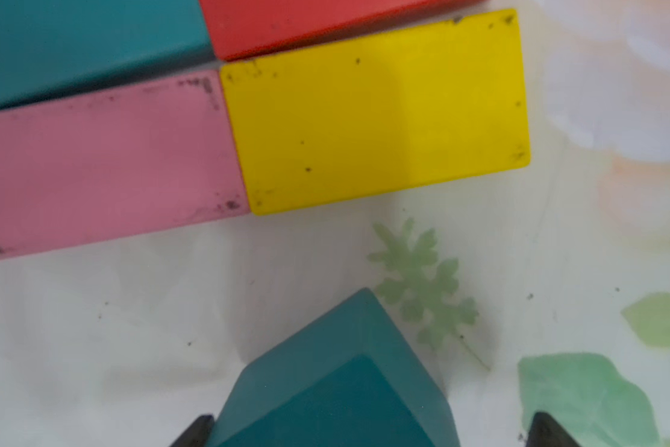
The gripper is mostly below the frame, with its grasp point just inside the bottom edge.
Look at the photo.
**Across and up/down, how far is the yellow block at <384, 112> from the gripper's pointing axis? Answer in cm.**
Right 0.1 centimeters, then up 6.7 centimeters

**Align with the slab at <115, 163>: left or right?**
Left

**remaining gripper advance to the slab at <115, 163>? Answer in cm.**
Around 1.7 centimeters

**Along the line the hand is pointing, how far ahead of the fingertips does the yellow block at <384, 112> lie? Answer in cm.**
Around 2.0 centimeters

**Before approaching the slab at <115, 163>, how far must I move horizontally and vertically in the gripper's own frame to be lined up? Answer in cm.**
Left 5.4 centimeters, then up 5.8 centimeters

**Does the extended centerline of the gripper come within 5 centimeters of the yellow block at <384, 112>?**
No

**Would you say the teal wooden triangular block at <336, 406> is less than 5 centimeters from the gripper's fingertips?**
Yes

